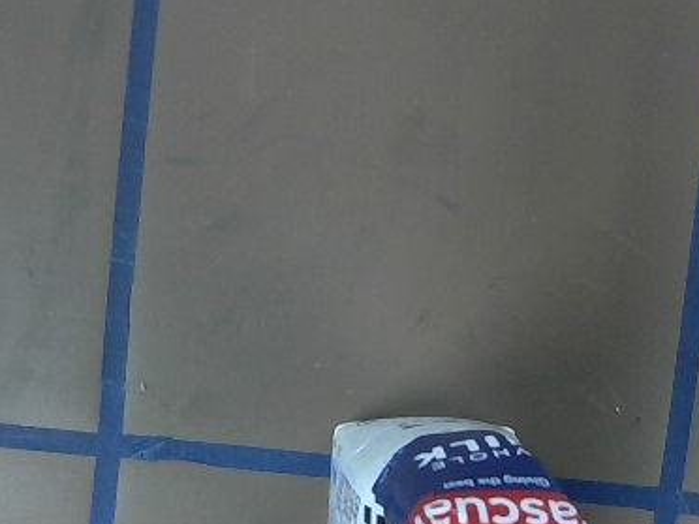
i need the depth for point (x=324, y=369)
36.0 cm.
Range to point (x=239, y=427)?
36.0 cm.
how far away is point (x=654, y=260) from point (x=324, y=369)
14.5 cm.
Camera-to-point (x=654, y=260) range?
36.3 cm.
Not the pixel distance, the real one: how far is point (x=186, y=147) from point (x=239, y=427)?
11.7 cm.
